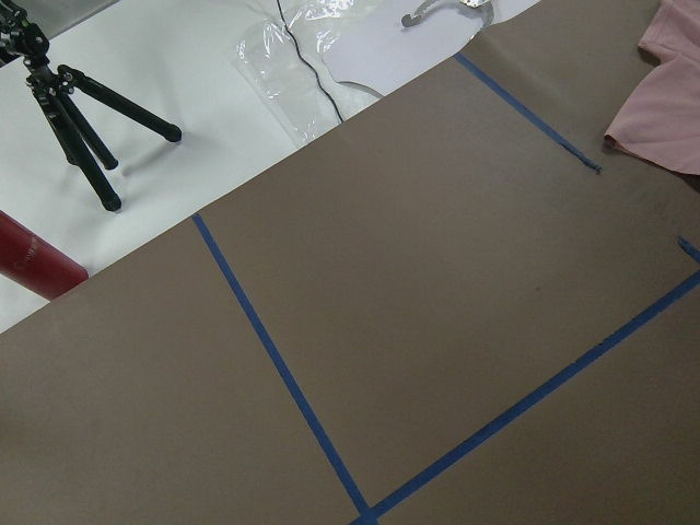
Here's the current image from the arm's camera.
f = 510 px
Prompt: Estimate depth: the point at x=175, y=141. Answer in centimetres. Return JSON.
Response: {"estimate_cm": 84.2}

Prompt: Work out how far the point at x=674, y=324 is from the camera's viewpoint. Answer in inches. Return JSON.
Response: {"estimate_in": 18.7}

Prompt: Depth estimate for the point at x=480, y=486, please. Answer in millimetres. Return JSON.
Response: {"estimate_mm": 443}

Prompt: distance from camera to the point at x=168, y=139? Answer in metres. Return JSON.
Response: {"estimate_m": 0.833}

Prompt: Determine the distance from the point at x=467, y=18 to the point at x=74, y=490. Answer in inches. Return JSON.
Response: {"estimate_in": 33.7}

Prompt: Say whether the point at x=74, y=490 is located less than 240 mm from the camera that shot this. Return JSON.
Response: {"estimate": false}

